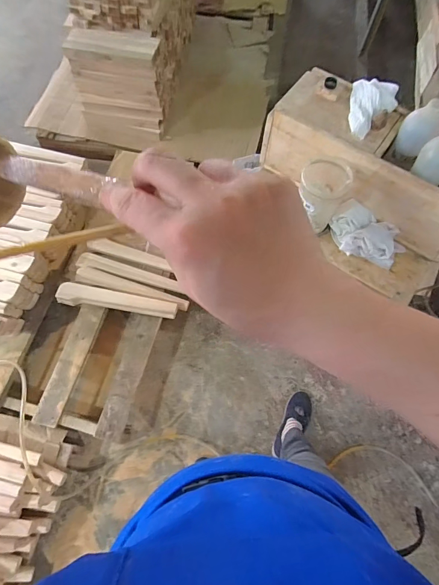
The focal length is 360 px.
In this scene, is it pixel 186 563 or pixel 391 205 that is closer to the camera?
pixel 186 563

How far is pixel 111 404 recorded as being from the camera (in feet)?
3.877

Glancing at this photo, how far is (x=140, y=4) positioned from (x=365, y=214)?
3.705 feet

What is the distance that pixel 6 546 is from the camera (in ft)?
3.132

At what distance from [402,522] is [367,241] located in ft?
3.187

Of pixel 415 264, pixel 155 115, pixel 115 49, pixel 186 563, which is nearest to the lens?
pixel 186 563

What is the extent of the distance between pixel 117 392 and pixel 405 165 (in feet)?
3.494

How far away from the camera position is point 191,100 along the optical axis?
5.450ft

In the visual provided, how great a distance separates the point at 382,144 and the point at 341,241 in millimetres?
228

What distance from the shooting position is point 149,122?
5.076 feet

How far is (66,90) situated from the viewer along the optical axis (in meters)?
1.693

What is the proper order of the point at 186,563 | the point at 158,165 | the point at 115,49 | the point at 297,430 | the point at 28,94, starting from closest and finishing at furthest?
the point at 158,165, the point at 186,563, the point at 297,430, the point at 115,49, the point at 28,94

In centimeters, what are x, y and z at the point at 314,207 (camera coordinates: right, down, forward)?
(21.0, -18.8, 78.7)

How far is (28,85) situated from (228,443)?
2.022 metres

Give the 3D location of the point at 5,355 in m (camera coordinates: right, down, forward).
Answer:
(-0.732, 0.217, 1.206)

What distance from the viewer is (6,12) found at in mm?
2056

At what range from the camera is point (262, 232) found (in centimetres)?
17.5

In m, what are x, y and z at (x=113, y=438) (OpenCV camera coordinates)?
(-0.342, 0.471, 1.139)

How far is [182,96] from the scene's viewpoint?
1.660 metres

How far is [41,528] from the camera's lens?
1014mm

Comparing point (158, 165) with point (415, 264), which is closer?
point (158, 165)

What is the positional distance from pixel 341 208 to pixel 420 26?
605 millimetres

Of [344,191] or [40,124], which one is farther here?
[40,124]
